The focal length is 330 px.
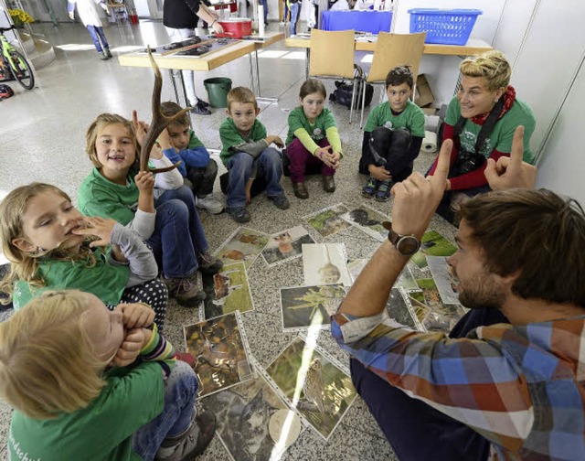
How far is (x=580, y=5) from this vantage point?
1794 mm

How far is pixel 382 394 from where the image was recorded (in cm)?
83

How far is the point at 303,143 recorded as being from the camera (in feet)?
7.31

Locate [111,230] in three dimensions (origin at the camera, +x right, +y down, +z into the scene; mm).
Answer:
(-592, -1, 1065)

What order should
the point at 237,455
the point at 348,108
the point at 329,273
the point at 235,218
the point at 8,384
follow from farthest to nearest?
the point at 348,108
the point at 235,218
the point at 329,273
the point at 237,455
the point at 8,384

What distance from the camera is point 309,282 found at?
1602 mm

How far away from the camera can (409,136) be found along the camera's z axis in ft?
7.20

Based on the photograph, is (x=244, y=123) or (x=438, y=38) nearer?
(x=244, y=123)

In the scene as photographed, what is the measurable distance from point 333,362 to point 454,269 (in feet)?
2.26

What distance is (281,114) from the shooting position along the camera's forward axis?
11.8 ft

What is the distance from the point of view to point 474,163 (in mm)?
1891

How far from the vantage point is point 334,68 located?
3.21m

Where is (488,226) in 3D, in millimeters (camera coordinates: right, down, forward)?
(389, -8, 648)

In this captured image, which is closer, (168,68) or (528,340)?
(528,340)

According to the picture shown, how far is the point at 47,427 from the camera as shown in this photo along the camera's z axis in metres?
0.61

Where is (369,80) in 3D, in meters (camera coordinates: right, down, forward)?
(0.73, -1.42, 3.09)

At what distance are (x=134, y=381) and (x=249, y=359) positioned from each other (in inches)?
23.7

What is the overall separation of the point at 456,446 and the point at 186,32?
4.11 metres

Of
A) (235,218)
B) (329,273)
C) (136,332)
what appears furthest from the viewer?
(235,218)

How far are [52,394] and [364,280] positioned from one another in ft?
2.07

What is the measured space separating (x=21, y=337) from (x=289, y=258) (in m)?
1.26

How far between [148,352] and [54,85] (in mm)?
5356

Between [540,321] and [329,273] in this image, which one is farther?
[329,273]
